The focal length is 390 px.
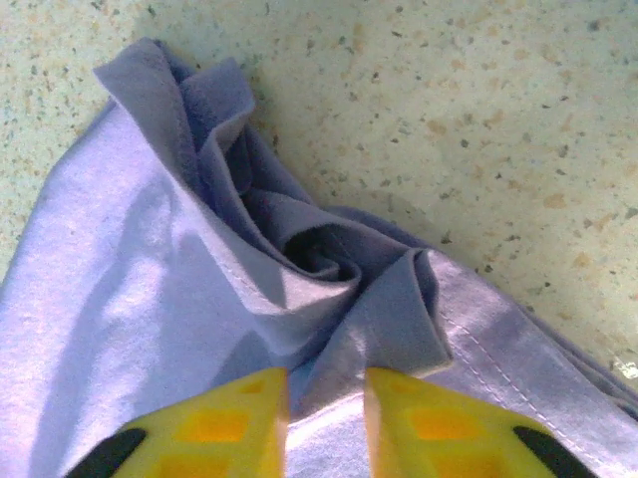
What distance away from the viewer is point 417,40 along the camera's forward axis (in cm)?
10.4

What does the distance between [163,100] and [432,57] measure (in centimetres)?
7.3

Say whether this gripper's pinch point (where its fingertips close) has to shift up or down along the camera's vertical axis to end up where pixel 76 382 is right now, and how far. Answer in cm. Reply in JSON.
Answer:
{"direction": "down", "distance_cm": 3.1}

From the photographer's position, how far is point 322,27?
112mm

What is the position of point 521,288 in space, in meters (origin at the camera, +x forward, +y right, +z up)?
(0.107, 0.055, -0.012)

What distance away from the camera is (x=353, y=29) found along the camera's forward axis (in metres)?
0.109

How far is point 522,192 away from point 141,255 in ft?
0.423

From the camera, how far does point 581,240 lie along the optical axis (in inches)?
3.89

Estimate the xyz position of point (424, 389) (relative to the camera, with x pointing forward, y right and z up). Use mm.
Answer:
(78, 21, -29)

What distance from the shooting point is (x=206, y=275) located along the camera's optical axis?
0.142 metres

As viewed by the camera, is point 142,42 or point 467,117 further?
point 142,42

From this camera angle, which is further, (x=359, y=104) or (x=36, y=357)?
(x=36, y=357)

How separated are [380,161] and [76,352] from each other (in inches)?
6.27

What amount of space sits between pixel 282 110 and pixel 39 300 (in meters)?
0.135

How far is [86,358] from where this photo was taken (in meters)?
0.172

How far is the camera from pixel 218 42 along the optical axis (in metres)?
0.125

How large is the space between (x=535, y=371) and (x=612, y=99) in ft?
0.230

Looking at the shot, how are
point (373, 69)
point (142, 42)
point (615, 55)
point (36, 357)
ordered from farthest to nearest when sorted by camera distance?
1. point (36, 357)
2. point (142, 42)
3. point (373, 69)
4. point (615, 55)

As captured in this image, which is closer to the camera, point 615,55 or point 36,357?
point 615,55

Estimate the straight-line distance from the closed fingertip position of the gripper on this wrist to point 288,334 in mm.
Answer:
22

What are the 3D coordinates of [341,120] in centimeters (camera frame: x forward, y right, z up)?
(11.6, 0.6, 3.6)

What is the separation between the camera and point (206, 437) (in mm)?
72

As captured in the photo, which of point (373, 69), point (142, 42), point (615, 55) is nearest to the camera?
point (615, 55)

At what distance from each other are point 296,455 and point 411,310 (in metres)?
0.087

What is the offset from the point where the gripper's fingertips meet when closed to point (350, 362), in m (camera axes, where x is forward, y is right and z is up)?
(0.001, 0.006, 0.006)

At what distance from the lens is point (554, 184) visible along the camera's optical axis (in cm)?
9.9

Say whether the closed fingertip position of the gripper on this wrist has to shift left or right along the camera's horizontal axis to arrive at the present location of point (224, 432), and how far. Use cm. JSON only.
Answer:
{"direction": "left", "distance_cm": 1.9}
